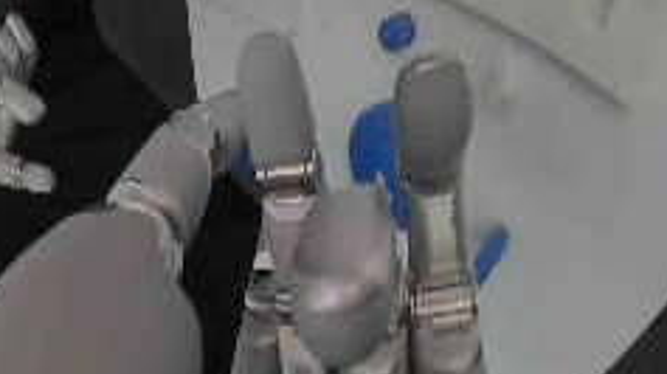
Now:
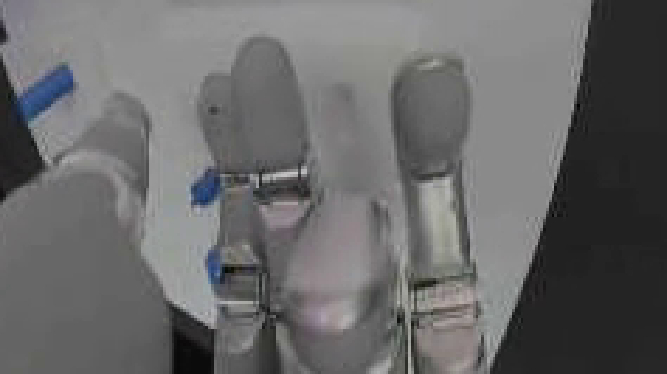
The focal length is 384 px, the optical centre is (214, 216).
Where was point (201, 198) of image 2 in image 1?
[395, 40]
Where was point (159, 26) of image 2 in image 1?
out of view
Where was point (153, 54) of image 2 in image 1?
out of view
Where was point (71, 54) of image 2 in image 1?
out of view
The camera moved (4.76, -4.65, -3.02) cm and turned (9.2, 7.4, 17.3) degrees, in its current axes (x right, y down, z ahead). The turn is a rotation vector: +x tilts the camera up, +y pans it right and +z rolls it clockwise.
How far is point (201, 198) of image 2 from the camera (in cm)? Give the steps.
Same point in image 1: (395, 40)
Lens distortion: too large to triangulate
Estimated depth ~ 19.8 cm
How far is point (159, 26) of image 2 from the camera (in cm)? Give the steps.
Same point in image 1: out of view, so can't triangulate
Estimated depth ~ 17.1 cm
